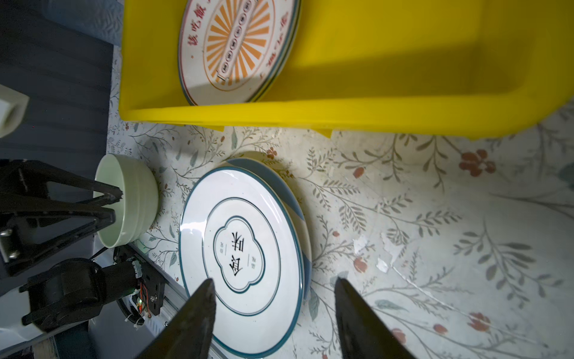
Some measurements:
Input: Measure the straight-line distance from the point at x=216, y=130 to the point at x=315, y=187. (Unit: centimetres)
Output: 17.4 cm
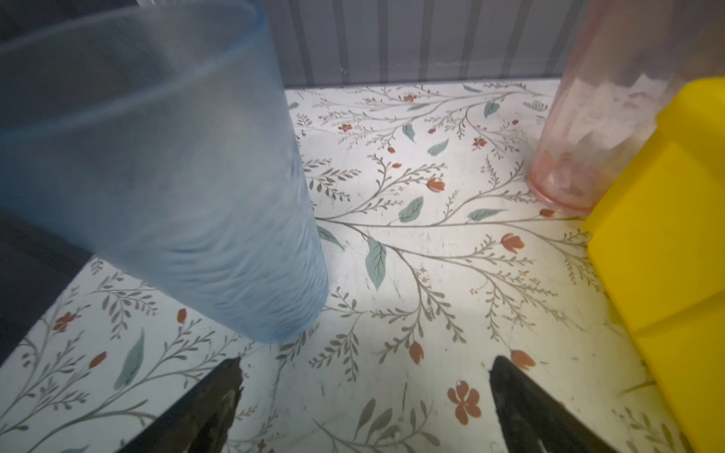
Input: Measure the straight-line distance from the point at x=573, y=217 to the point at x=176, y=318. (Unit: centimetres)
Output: 29.1 cm
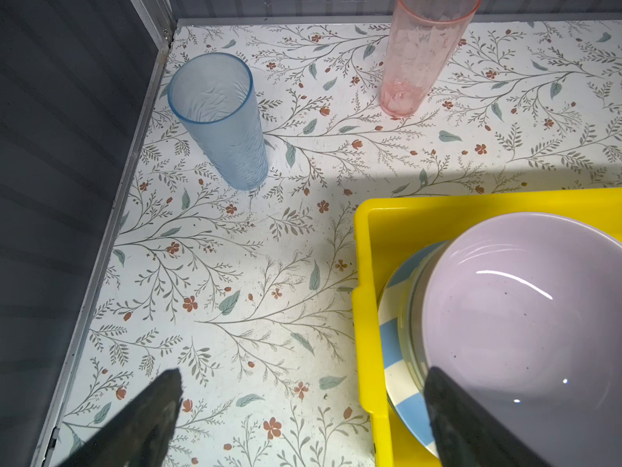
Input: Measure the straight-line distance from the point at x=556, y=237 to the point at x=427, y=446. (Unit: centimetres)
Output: 18.8 cm
